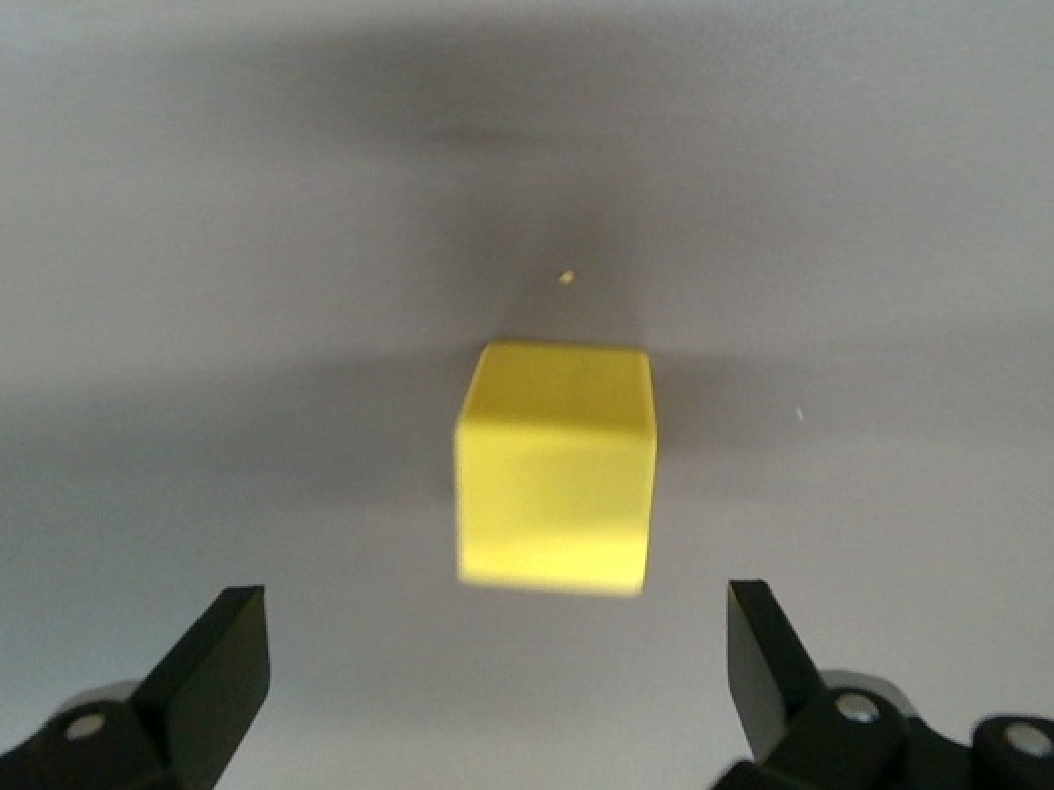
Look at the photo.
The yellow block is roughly 46 mm across.
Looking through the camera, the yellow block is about 181 mm away.
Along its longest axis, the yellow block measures 68 mm.
